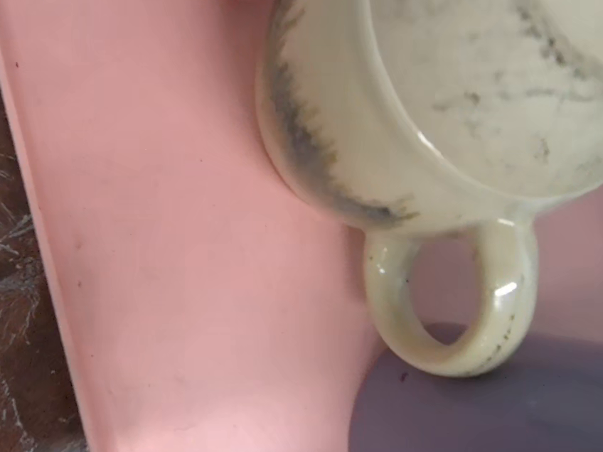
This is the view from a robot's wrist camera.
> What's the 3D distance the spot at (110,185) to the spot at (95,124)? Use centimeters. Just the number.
2.0
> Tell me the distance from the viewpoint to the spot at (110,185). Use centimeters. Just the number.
15.3
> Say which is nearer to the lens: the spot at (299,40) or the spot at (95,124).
spot at (299,40)
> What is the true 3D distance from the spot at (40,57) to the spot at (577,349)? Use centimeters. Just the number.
18.2
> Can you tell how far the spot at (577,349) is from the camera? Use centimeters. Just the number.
16.2
